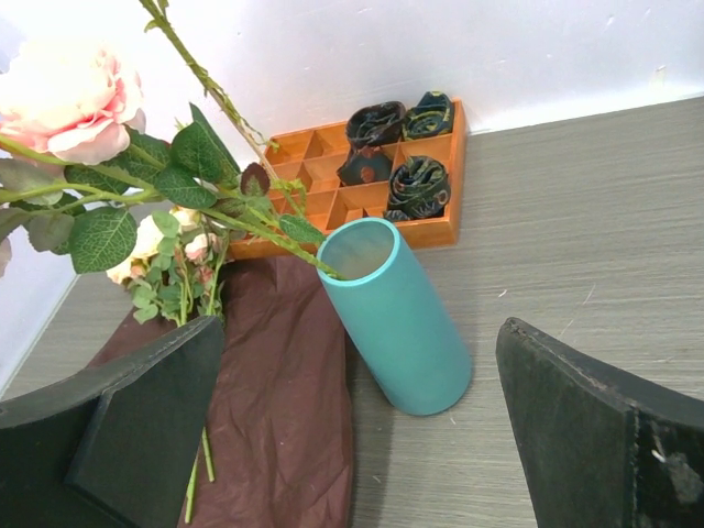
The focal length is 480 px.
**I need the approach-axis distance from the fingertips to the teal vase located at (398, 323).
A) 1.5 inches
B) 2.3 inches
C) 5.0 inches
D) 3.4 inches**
C

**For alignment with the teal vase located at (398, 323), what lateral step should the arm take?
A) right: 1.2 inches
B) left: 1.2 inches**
A

